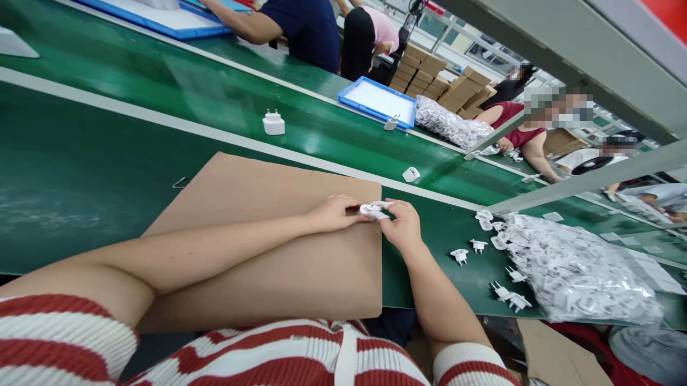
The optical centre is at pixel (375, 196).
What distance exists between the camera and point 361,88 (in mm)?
836

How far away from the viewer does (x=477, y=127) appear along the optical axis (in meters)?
0.817

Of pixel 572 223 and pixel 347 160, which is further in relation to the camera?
pixel 572 223

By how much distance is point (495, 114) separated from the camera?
1.025m

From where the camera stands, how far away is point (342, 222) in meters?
0.317

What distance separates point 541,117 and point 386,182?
2.541 m

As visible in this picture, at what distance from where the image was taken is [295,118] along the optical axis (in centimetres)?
55.6

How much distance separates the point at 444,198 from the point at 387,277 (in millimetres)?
353

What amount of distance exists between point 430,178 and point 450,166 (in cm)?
17.4

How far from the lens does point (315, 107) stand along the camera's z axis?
601mm

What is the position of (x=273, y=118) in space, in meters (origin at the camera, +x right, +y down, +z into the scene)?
(-0.256, -0.261, 0.423)

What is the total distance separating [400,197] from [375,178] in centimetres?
10.0

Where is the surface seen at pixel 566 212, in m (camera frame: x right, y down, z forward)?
(0.878, 0.099, 0.766)

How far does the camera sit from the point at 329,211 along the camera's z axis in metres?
0.306

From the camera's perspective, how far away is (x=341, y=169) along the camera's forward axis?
455mm

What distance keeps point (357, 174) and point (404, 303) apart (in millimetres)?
398

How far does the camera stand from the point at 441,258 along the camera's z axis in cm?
41.2

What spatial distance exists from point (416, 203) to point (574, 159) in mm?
2033

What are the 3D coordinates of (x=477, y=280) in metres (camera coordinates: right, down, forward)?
(0.248, 0.273, 0.405)
